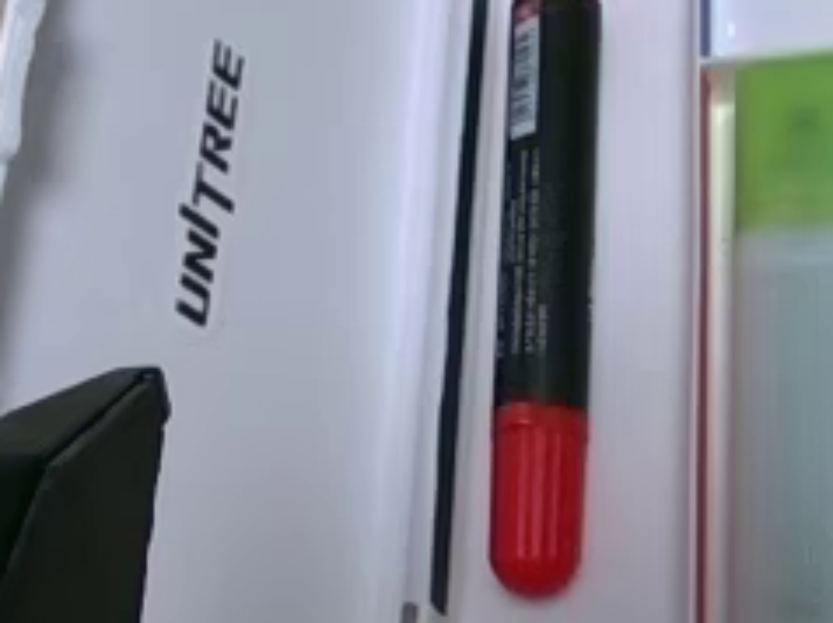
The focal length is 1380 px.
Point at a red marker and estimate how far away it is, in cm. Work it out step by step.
Pixel: (544, 306)
Edges: (501, 281), (589, 285)
Size in pixels = √((589 − 501)² + (285 − 281)²) = 88 px
Actual size ≈ 1.6 cm
Distance from the camera = focal length × actual size / size in pixels = 1380 × 1.6 / 88 = 25.1 cm
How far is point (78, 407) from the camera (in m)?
0.11
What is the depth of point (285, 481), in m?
0.24
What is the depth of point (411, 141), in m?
0.27
